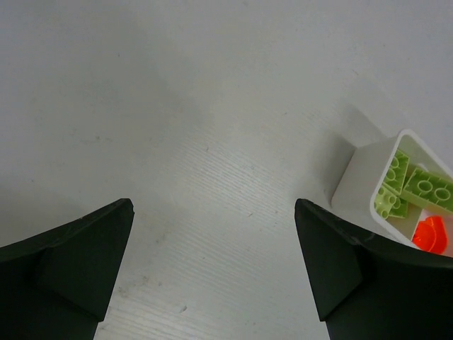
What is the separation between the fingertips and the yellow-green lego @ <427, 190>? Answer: Approx. 0.248 m.
